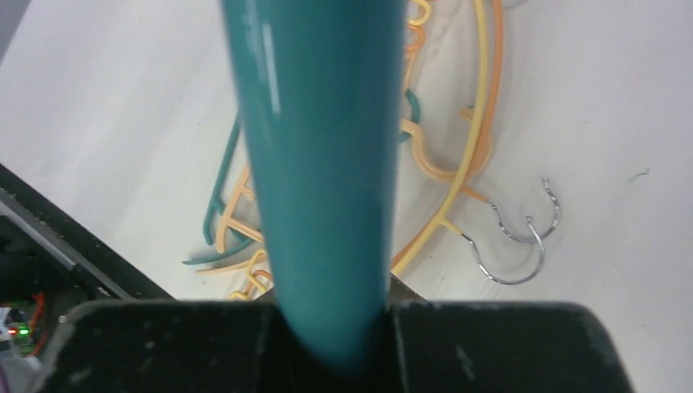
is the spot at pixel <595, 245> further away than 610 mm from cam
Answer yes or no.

No

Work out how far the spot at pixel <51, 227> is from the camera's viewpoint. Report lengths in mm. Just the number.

435

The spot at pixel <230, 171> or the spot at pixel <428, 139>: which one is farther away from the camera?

spot at pixel <230, 171>

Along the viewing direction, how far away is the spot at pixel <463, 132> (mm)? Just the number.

309

